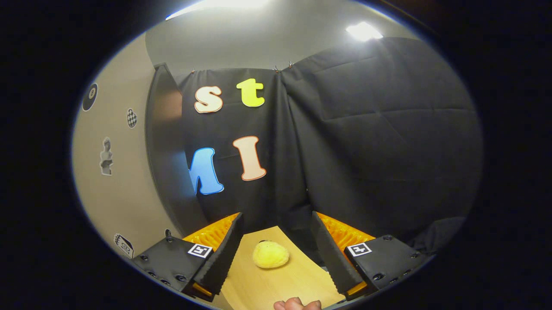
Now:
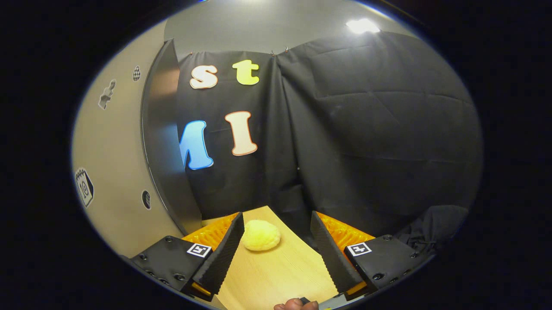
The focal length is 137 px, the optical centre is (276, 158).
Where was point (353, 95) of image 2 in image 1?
[360, 116]
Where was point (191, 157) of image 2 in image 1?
[202, 183]
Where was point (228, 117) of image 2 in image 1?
[236, 143]
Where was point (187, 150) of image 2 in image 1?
[197, 177]
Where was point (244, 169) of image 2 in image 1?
[254, 194]
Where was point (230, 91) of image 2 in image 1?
[236, 114]
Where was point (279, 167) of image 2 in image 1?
[288, 189]
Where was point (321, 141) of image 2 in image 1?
[330, 164]
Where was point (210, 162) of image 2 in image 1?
[221, 188]
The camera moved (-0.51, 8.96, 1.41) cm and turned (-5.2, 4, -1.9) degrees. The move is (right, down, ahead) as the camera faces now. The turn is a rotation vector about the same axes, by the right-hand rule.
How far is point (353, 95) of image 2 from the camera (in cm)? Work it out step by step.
Same point in image 1: (360, 116)
Lens distortion: too large to triangulate
Depth by eye ≈ 54.1 cm
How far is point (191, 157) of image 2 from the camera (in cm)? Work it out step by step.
Same point in image 1: (202, 183)
Lens distortion: too large to triangulate
Depth by eye ≈ 64.5 cm
